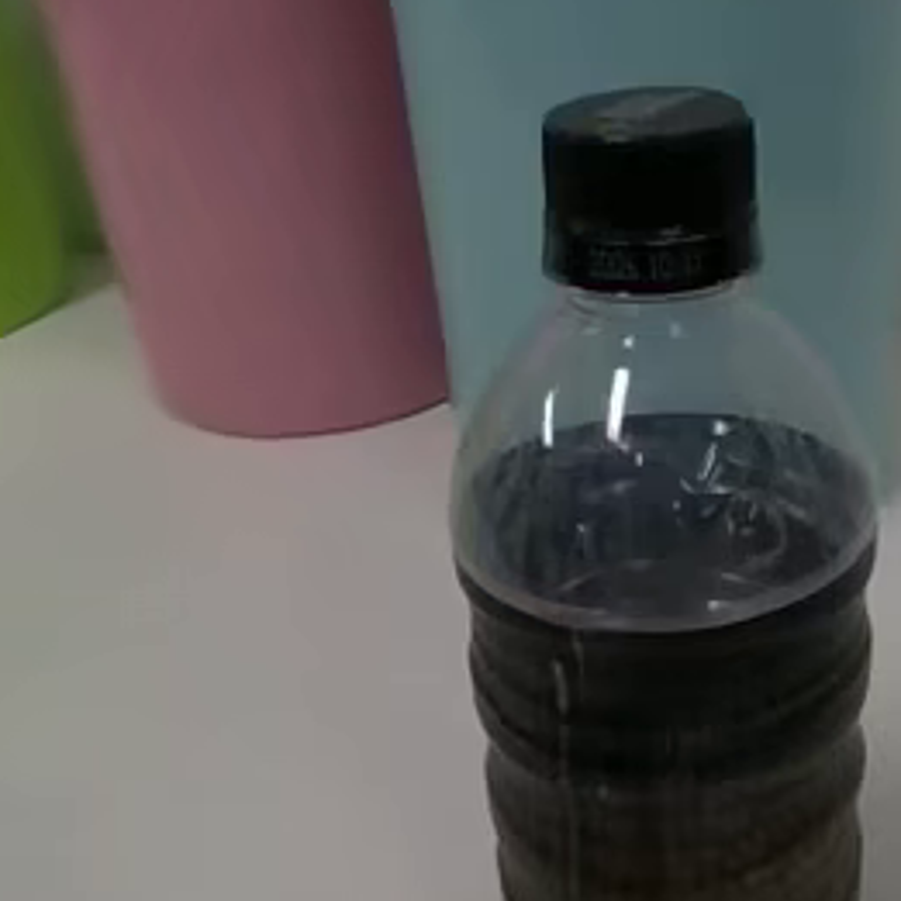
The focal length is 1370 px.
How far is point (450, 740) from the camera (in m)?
0.36
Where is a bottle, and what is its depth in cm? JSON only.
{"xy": [671, 630], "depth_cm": 19.6}
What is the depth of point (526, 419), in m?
0.20
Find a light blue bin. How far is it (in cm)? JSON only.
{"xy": [671, 39], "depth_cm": 34.1}
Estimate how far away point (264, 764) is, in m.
0.36
